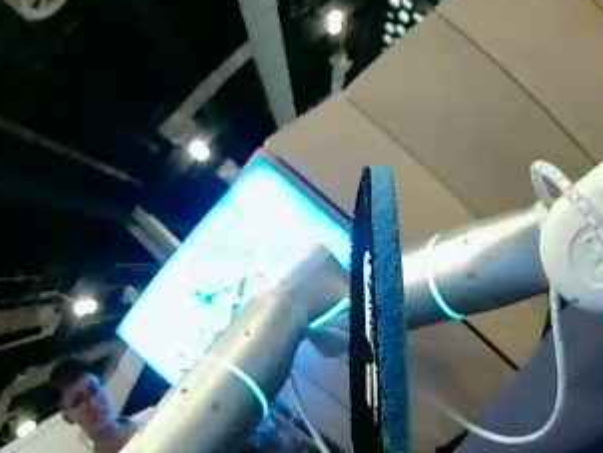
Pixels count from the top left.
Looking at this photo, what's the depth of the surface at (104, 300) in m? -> about 5.33 meters
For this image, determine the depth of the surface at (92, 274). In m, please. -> about 5.27 meters
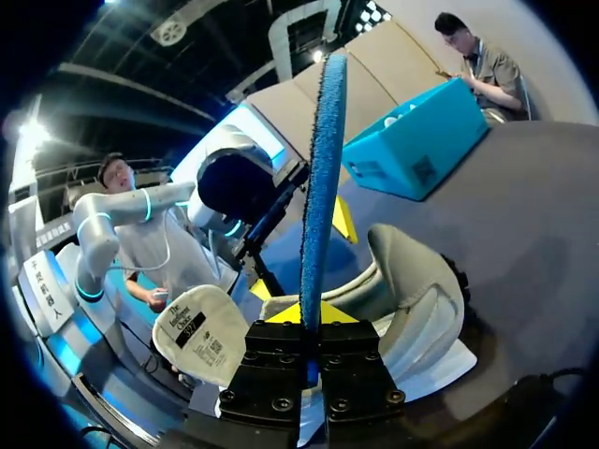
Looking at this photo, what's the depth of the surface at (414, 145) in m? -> about 0.28 meters
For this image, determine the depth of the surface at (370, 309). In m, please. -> about 0.15 meters
